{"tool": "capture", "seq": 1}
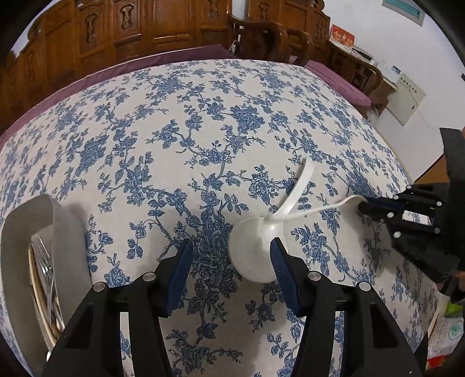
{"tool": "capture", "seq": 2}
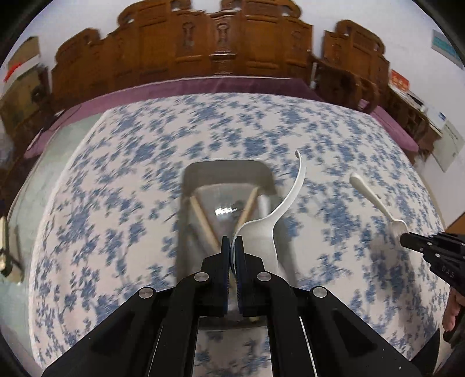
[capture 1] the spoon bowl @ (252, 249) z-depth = 14.4 centimeters
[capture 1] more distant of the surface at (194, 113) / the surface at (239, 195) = The surface at (194, 113)
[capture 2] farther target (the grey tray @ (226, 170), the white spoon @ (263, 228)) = The grey tray
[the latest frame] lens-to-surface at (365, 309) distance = 16.9 centimeters
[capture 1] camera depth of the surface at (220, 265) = 14.6 centimeters
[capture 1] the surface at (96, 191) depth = 16.0 centimeters
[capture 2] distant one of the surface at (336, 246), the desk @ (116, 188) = The desk @ (116, 188)
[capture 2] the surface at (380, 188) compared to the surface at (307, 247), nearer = The surface at (307, 247)
